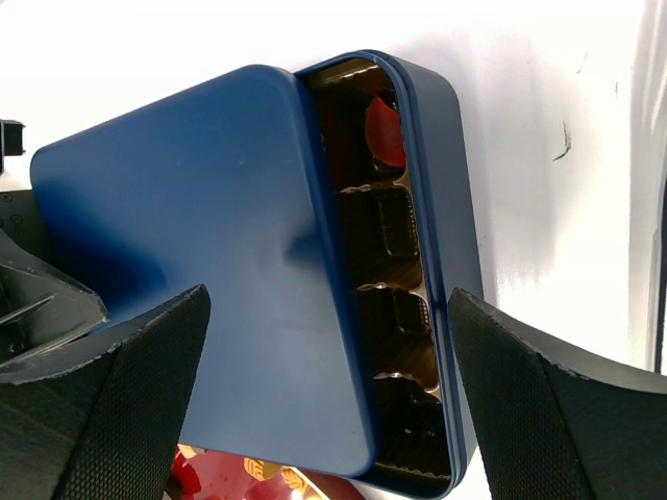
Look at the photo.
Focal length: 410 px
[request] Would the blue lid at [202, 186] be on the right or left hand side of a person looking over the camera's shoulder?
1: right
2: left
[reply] 2: left
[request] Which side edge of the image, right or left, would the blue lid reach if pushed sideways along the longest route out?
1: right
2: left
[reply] 1: right
